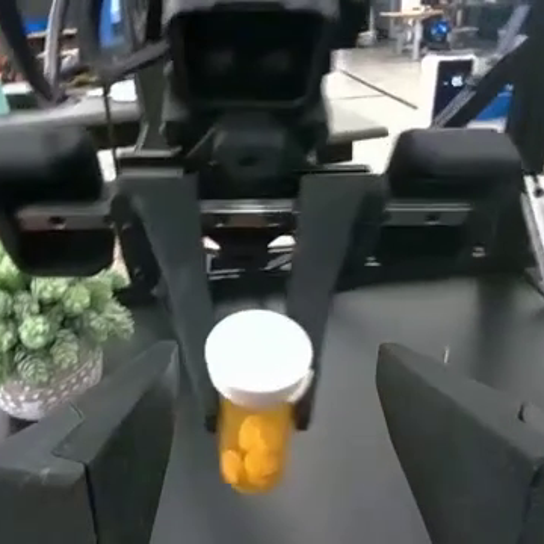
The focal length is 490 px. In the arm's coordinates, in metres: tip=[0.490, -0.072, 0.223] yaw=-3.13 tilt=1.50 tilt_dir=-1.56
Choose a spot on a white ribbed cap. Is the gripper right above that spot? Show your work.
White ribbed cap: at (259, 345)
Going straight down, the gripper lands at: (281, 392)
Gap right in the image ≈ -0.004 m
Gap up in the image ≈ 0.013 m
Image right, in the arm's axes = (cos(yaw), sin(yaw)) = (cos(-3.13), sin(-3.13)) = (-1.000, -0.012)
Image up, in the arm's axes = (-sin(yaw), cos(yaw)) = (0.012, -1.000)
Move = gap right · image right + gap up · image up = -0.004 · (-1.000, -0.012) + 0.013 · (0.012, -1.000) = (0.004, -0.013) m
New position = tip + move = (0.490, -0.072) + (0.004, -0.013) = (0.494, -0.085) m
Length of the move = √(0.004² + (-0.013)²) = 0.014 m
Lined up (within 0.02 m)? 0.014 < 0.02, so yes
